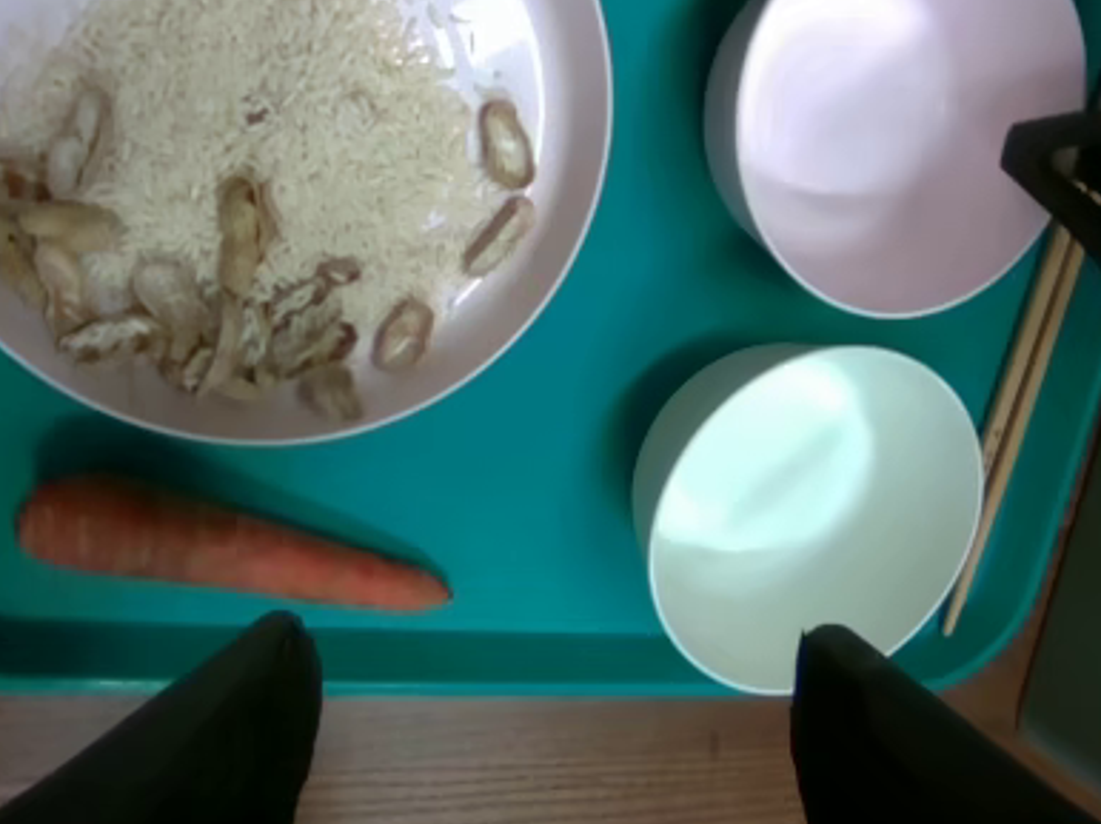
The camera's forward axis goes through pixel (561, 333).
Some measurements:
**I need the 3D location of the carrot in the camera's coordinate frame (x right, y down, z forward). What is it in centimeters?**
(-12.0, 5.3, 24.9)

